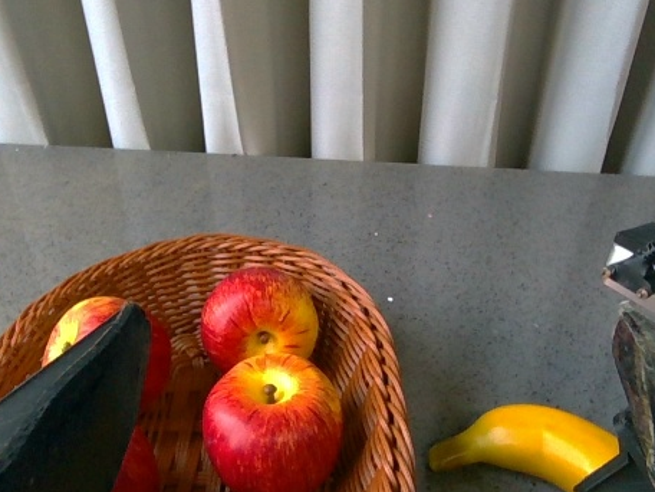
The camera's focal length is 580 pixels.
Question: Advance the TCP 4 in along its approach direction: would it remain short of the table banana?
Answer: yes

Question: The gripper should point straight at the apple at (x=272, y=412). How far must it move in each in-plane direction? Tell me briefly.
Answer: Roughly 1.3 in left and 6.0 in down.

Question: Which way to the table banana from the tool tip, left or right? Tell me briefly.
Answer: From what I can see, right.

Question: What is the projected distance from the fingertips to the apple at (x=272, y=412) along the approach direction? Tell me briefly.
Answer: About 4.3 in.

